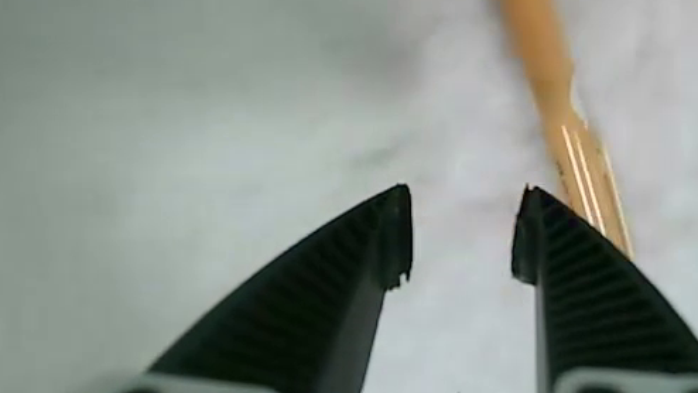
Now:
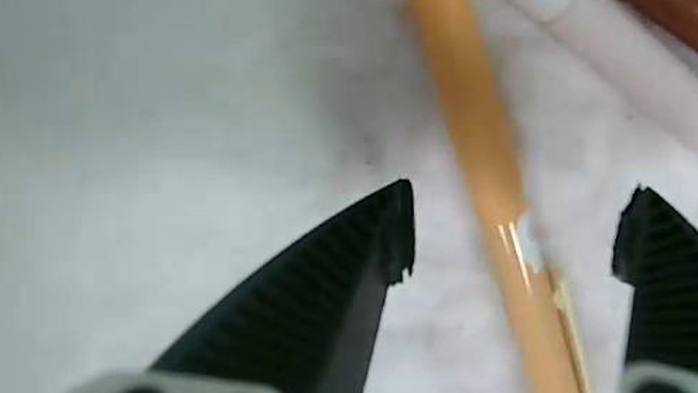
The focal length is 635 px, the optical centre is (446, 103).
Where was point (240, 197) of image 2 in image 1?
[329, 90]
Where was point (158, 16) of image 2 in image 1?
out of view
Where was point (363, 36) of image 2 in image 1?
out of view
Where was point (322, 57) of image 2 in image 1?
out of view
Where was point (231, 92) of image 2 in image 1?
out of view
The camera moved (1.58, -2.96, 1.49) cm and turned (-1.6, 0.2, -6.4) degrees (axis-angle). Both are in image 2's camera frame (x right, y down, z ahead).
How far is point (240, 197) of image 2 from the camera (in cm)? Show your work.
In image 1: (329, 90)
Lens distortion: small
Without the rotation = (329, 90) rotated by (1.6, -0.2, 6.4) degrees = (330, 59)
Disparity in y = 59 - 197 = -138 px
Pixels from centre = 59 - 103 = -44 px
Depth = (focal length × move down - pixels from centre × move ahead) / disparity = (635 × (-2.96) - (-44) × 1.49) / (-138) = (-1879.6 - (-65.56)) / (-138) = -1814.04 / (-138) = 13.1 cm
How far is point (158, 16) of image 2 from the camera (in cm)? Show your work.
In image 1: out of view, so can't triangulate
Estimated depth ≈ 11.9 cm
